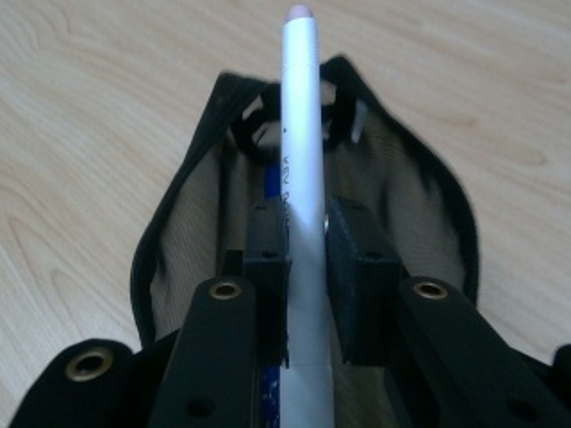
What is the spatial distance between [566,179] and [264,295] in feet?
0.68

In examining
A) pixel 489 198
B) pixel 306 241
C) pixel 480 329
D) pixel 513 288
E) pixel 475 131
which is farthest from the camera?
pixel 475 131

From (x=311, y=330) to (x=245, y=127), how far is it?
0.462ft

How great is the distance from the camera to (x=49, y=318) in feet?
0.62

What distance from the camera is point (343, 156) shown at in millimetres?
221

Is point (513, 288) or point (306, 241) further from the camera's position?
point (513, 288)

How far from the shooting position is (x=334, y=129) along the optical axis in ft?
0.70

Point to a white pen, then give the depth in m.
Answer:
(300, 191), 0.104 m

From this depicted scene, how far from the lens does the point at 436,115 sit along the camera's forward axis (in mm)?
237

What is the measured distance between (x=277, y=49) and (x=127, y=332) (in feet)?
0.69

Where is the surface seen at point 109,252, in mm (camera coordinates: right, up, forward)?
(-95, -21, 204)

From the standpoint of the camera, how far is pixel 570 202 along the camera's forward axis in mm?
205

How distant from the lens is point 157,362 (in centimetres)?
6.5

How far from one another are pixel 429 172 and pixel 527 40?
19.7cm

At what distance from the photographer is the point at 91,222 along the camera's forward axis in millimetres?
214

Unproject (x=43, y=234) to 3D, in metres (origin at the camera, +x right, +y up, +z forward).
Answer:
(-0.137, -0.012, 0.212)

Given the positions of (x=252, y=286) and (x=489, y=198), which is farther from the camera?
(x=489, y=198)

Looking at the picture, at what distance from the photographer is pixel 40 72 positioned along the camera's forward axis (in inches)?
10.94

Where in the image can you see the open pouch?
(184, 214)
